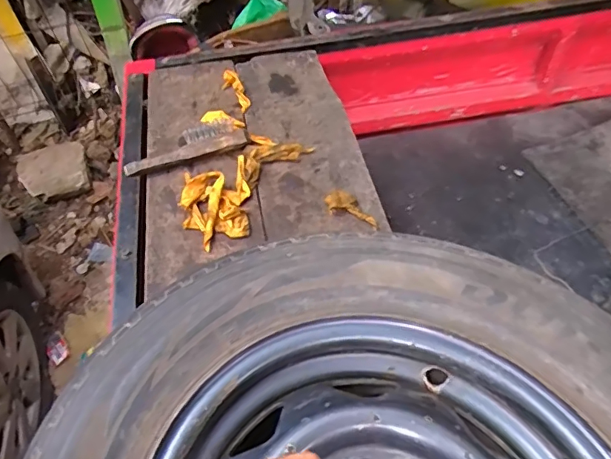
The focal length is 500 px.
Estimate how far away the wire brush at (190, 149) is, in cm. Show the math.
Edge pixels: (123, 168), (246, 135)
Actual span across the view ~ 20.2 cm
Span in pixels = sqrt((246 - 123)**2 + (168 - 135)**2) = 127 px
Distance from the camera = focal length * actual span / span in pixels = 500 * 20.2 / 127 = 79.5 cm
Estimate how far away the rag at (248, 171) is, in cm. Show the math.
Edge pixels: (288, 143), (205, 251)
Actual span across the view ~ 20.8 cm
Span in pixels = sqrt((288 - 205)**2 + (251 - 143)**2) = 136 px
Distance from the camera = focal length * actual span / span in pixels = 500 * 20.8 / 136 = 76.5 cm
